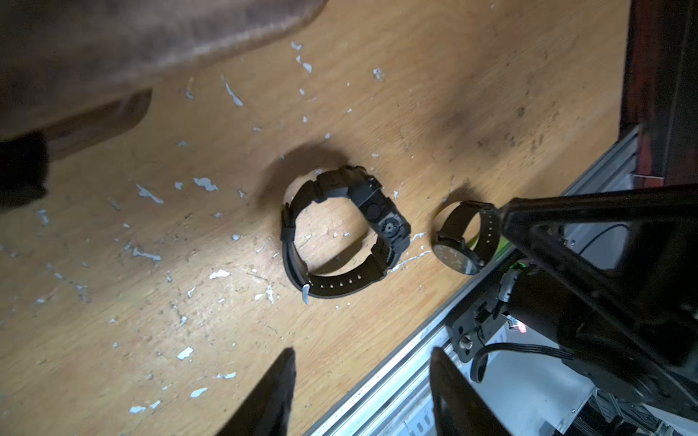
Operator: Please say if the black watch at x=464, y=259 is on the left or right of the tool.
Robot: right
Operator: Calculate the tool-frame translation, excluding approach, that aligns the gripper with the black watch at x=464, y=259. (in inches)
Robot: right 3.4in; down 1.0in
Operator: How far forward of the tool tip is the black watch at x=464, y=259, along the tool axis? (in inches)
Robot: about 3.9in
